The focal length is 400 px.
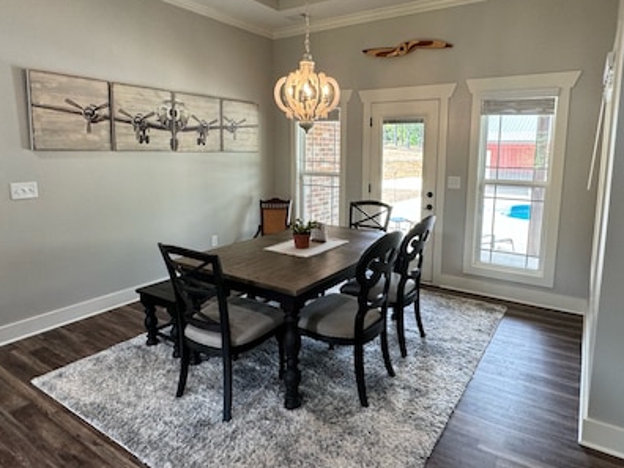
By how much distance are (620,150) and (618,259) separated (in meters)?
0.51

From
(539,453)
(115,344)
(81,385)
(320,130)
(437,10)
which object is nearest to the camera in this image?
(539,453)

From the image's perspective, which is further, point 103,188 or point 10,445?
point 103,188

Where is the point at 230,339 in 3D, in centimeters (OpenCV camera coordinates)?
(-42, 55, 219)

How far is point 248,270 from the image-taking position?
241 cm

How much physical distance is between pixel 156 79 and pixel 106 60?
47 cm

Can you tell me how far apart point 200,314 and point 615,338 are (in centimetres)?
210

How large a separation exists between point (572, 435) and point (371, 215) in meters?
2.72

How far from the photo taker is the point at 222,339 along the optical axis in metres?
2.17

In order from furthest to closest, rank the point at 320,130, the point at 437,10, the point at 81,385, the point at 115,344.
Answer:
the point at 320,130 → the point at 437,10 → the point at 115,344 → the point at 81,385

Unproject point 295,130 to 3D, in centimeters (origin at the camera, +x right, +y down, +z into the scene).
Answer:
(-19, -134, 494)

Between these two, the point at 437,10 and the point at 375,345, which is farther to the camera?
the point at 437,10

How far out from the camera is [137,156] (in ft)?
12.3

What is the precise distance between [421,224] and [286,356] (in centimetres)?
121

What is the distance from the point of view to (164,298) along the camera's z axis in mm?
2707

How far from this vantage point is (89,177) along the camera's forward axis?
11.3 feet

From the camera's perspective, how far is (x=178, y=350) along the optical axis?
9.29ft

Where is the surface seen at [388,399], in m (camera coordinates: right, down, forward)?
(0.46, 0.95, 2.38)

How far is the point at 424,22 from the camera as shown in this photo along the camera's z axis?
149 inches

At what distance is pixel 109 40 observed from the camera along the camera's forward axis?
3.39m

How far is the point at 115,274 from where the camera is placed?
3.80m

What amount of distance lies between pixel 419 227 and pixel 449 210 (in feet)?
5.15

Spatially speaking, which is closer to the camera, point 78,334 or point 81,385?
point 81,385
